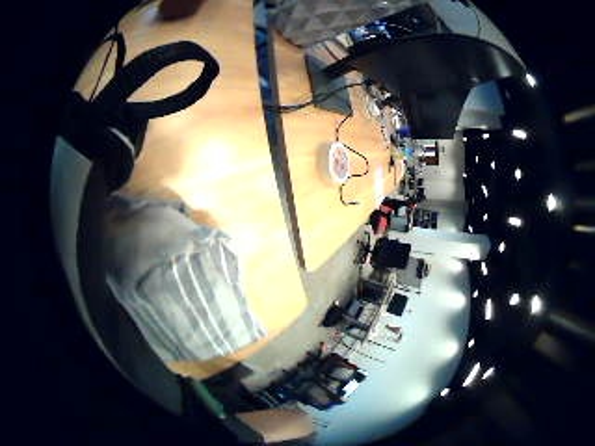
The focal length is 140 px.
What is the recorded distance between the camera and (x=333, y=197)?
1.573 ft

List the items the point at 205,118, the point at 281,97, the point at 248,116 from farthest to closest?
1. the point at 281,97
2. the point at 248,116
3. the point at 205,118

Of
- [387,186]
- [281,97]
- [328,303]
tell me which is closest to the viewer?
[281,97]

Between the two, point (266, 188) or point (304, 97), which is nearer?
point (266, 188)

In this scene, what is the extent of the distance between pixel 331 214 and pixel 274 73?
1.473ft

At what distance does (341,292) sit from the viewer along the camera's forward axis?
2.057 m

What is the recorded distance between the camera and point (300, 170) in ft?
1.209

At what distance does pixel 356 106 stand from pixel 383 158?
444 mm

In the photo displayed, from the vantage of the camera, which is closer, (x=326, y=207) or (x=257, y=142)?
(x=257, y=142)

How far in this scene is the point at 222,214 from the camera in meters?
0.203

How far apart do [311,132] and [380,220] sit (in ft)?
5.748

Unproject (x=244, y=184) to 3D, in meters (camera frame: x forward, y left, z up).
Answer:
(0.225, 0.092, 0.030)

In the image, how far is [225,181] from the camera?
20.2 cm

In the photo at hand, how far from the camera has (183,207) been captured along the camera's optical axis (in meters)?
0.164

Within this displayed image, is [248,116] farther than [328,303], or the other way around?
[328,303]

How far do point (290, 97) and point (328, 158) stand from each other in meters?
0.196

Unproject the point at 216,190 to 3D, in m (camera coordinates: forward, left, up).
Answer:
(0.194, 0.124, 0.019)

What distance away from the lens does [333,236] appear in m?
0.485

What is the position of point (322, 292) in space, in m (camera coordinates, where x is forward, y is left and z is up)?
(1.751, -0.301, -1.226)

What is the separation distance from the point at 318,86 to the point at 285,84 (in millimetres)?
124

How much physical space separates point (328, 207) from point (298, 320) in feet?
5.854

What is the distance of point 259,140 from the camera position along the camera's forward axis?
0.765 ft

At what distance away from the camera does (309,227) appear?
1.332ft
